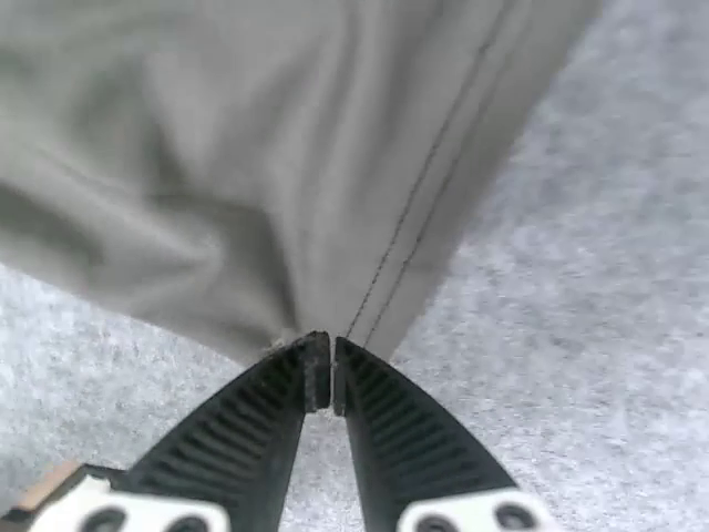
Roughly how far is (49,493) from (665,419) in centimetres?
26.3

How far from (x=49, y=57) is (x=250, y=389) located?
112 millimetres

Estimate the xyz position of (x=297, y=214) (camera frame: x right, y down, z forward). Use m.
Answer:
(-0.021, -0.016, 0.155)

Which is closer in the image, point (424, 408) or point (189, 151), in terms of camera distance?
point (424, 408)

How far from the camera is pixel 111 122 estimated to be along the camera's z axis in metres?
0.146

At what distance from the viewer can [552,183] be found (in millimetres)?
151

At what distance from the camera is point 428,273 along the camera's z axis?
169 mm

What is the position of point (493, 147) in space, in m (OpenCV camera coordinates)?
(0.038, -0.035, 0.147)

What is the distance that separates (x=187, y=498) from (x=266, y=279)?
0.094 metres

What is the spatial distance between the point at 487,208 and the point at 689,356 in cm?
9.5

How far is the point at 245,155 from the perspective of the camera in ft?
0.485

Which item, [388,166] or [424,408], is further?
[388,166]

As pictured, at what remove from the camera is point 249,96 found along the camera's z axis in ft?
0.456

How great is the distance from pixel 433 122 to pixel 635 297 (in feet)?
0.298

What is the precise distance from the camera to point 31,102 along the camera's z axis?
0.144 metres

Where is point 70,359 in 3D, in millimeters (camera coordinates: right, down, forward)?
(-114, 36, 193)

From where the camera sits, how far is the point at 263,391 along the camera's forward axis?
106 millimetres

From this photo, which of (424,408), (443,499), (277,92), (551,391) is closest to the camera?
(443,499)

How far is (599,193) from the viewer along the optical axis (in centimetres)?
15.1

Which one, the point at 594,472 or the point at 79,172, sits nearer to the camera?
the point at 79,172

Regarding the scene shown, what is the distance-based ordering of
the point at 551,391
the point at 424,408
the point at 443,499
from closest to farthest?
the point at 443,499
the point at 424,408
the point at 551,391

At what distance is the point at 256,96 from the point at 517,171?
0.259 ft

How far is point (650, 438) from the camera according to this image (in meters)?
0.199
